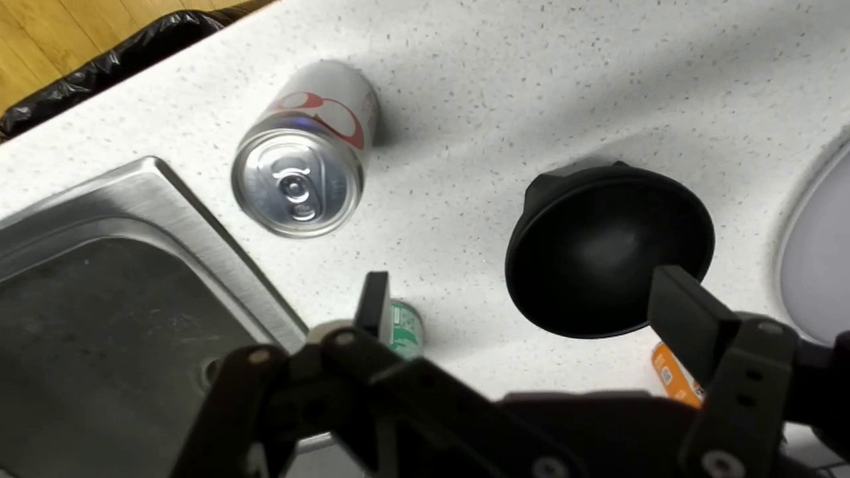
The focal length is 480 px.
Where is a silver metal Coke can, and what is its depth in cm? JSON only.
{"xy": [302, 155], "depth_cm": 20.1}
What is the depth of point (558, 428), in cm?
8.6
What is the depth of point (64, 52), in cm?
109.6
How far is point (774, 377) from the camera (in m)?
0.09
